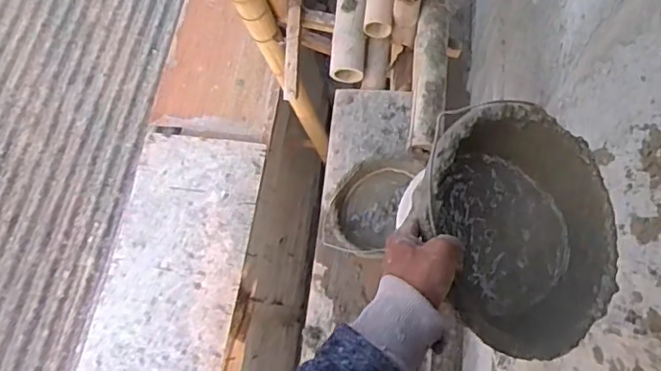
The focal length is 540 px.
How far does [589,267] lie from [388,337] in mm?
286

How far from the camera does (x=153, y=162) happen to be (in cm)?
226.7

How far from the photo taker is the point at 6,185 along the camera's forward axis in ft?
7.680

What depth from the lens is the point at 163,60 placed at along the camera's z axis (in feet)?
8.013

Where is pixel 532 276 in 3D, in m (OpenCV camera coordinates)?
(0.235, 0.104, 0.613)

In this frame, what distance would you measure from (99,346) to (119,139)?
804 mm

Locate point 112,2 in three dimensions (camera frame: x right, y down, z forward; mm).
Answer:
(-972, -846, 2561)

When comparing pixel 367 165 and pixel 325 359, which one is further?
pixel 367 165

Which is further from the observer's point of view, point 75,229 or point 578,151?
point 75,229

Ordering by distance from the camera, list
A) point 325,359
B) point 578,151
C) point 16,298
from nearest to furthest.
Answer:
point 325,359
point 578,151
point 16,298

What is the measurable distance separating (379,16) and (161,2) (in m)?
1.476

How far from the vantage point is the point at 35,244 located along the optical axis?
2264mm

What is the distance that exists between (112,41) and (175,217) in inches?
34.69

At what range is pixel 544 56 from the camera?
1579mm

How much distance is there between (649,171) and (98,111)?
2.168 meters

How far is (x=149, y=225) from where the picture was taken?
87.45 inches

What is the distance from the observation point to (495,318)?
0.613m

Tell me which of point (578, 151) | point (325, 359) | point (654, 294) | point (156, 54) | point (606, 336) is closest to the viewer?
point (325, 359)

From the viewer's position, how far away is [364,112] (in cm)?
144.4

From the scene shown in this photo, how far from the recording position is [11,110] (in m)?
2.399

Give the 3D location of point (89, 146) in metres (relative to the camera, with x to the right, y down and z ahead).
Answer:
(-0.953, -0.177, 2.371)

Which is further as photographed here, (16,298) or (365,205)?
(16,298)

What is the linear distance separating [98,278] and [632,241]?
6.087ft
